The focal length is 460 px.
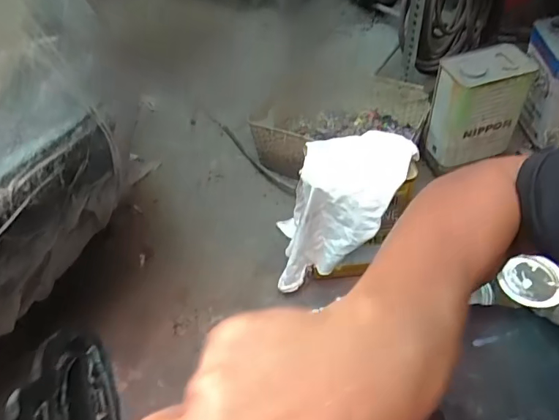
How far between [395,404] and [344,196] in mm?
494

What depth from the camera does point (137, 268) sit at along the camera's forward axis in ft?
2.940

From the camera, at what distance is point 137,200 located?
3.276ft

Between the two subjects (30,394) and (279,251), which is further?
(279,251)

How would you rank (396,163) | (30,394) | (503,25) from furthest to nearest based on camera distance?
(503,25)
(396,163)
(30,394)

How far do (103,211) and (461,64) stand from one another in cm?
63.5

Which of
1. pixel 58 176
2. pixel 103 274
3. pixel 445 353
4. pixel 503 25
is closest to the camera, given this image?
pixel 445 353

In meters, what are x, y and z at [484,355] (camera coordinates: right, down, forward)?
(0.139, 0.098, 0.307)

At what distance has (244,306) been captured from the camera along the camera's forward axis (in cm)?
81.9

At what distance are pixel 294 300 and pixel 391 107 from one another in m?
0.497

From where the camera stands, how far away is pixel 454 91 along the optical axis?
78.2 centimetres

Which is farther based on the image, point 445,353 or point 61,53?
point 61,53

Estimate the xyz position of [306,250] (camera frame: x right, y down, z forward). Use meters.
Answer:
(0.046, 0.068, 0.763)

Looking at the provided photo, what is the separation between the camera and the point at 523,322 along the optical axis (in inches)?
13.07

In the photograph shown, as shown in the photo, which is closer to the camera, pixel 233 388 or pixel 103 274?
pixel 233 388

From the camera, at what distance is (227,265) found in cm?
89.3

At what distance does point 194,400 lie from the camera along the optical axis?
175mm

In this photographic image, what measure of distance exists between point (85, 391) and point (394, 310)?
219 mm

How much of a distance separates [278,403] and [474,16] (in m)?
1.124

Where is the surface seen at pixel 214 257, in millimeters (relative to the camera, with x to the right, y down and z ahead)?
(-129, 93, 910)

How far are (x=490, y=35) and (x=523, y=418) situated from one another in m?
1.043

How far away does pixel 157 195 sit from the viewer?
0.991 metres

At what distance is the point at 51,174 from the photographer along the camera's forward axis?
1.461 ft
